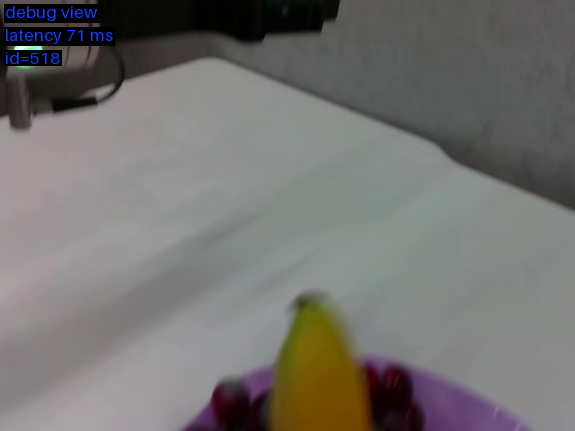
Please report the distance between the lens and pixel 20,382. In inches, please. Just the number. 14
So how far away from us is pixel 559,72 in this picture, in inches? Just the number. 21
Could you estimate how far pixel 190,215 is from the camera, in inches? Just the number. 20
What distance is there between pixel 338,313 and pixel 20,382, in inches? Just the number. 9
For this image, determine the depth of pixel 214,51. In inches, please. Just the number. 35
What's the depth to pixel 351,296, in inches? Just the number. 17
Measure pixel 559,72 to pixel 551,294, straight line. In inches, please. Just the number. 9
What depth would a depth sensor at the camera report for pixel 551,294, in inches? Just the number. 18
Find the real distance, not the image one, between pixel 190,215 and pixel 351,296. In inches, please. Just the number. 7
